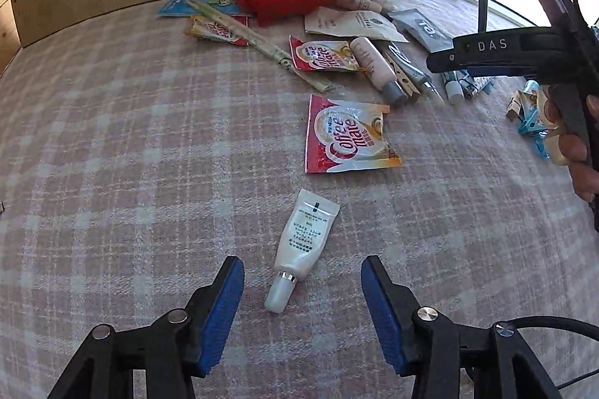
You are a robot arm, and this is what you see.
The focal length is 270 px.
Query: I'm curious how wide the small white tube is. Tell me briefly.
Result: Looks like 20 mm.
Query: Which is the more distant of the Coffee mate sachet and the small white tube? Tell me briefly.
Result: The Coffee mate sachet.
